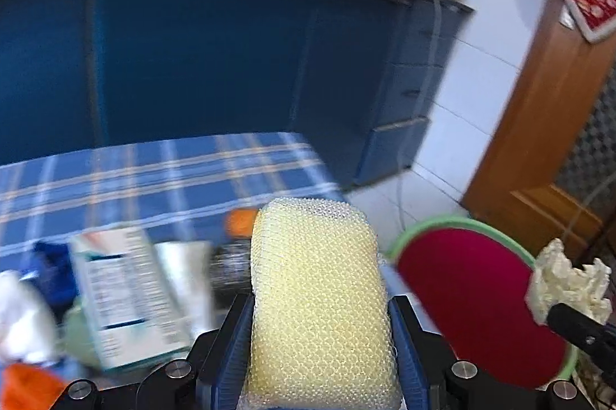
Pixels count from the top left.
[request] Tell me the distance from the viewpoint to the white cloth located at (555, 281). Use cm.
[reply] roughly 18.2 centimeters
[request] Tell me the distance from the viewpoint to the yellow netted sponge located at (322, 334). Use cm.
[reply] roughly 10.0 centimeters
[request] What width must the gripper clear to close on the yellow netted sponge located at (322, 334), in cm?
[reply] roughly 4.3 centimeters
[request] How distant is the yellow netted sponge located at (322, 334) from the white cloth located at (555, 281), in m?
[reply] roughly 0.169 meters
